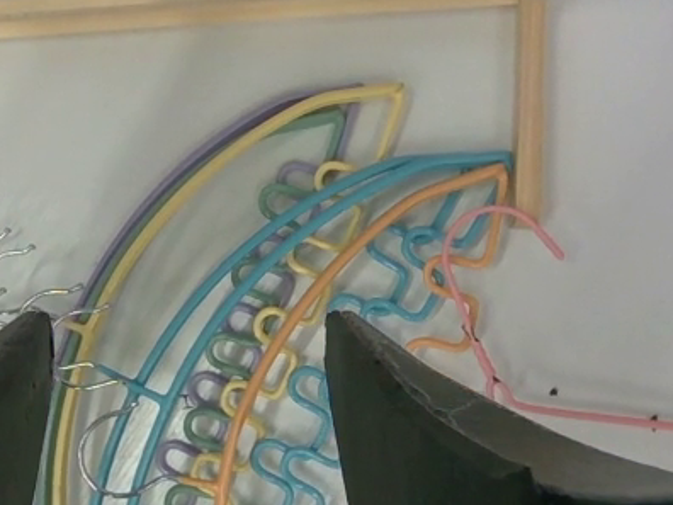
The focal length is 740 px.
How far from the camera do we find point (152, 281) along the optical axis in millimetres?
461

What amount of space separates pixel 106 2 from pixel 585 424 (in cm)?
37.1

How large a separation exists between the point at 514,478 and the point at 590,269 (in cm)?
37.9

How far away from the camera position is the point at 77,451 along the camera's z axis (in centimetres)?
45.3

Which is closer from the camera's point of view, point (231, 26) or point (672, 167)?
point (672, 167)

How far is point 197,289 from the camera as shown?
41.9cm

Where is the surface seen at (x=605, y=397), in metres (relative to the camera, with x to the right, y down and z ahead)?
(0.139, 0.076, 0.423)

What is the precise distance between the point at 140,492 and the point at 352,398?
36.0cm

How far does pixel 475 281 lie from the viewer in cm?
43.7

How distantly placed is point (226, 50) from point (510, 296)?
0.231 meters

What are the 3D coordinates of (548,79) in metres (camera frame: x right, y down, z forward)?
(0.117, -0.099, 0.445)

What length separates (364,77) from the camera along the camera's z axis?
45.9 cm

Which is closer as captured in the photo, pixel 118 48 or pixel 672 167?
pixel 672 167

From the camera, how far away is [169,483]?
446 mm

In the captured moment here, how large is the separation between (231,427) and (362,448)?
305mm

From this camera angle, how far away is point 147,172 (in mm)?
470

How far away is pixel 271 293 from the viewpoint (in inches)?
17.76

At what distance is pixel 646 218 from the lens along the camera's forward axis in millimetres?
431

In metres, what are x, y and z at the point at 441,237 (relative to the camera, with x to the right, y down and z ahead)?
(0.056, -0.009, 0.433)

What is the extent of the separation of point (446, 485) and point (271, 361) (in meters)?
0.340
